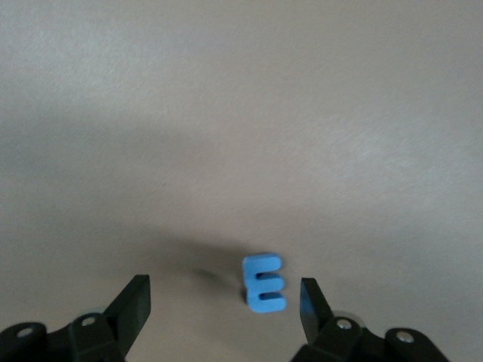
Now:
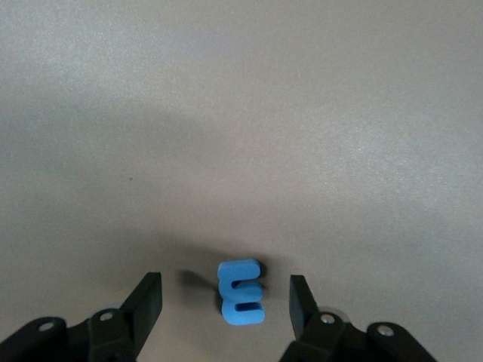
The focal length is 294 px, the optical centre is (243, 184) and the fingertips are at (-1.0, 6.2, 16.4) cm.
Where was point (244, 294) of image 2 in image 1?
[267, 285]
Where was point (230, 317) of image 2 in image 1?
[254, 305]
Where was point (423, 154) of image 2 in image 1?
[422, 156]
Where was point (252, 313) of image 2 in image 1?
[274, 301]
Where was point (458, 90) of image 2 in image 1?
[452, 97]
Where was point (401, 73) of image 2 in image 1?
[401, 84]
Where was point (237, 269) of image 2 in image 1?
[260, 262]
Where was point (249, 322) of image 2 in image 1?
[271, 310]
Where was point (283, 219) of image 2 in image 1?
[298, 217]
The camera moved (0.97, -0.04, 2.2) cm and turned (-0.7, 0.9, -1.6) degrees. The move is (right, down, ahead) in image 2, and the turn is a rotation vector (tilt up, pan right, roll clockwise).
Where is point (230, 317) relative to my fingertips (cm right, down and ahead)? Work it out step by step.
Match in image 1: (254, 305)
Lens distortion: small
With the camera's turn undone = (254, 305) rotated by (0.7, -0.9, 1.6) degrees = (246, 301)
Disparity in x = 246 - 230 = 16 px
Pixels from centre = 246 - 243 = 3 px
Depth = (focal length * move right - pixels from centre * move ahead) / disparity = (294 * 0.97 - 3 * 2.2) / 16 = (285.18 - 6.6) / 16 = 278.58 / 16 = 17.4 cm
Right of the camera = (x - centre x) * depth / focal length = (230 - 243) * 17.4 / 294 = -0.8 cm
Down from the camera = (y - centre y) * depth / focal length = (317 - 184) * 17.4 / 294 = 7.9 cm
From the fingertips = (right, down, depth) - fingertips = (-0.8, 7.9, 17.4) - (-1.0, 6.2, 16.4) = (0.2, 1.7, 1.0) cm
If I closed now, would that point be between the fingertips? no
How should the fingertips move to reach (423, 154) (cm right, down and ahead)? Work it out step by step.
Match in image 1: (422, 156)
Lens distortion: small
With the camera's turn undone = (422, 156) rotated by (0.7, -0.9, 1.6) degrees = (417, 158)
Disparity in x = 417 - 423 = -6 px, too small to triangulate
Depth: about 16.5 cm
Right of the camera = (x - centre x) * depth / focal length = (423 - 243) * 16.5 / 294 = 10.1 cm
Down from the camera = (y - centre y) * depth / focal length = (154 - 184) * 16.5 / 294 = -1.7 cm
From the fingertips = (right, down, depth) - fingertips = (10.1, -1.7, 16.5) - (-1.0, 6.2, 16.4) = (11.1, -7.9, 0.1) cm
If I closed now, would that point be between the fingertips? no
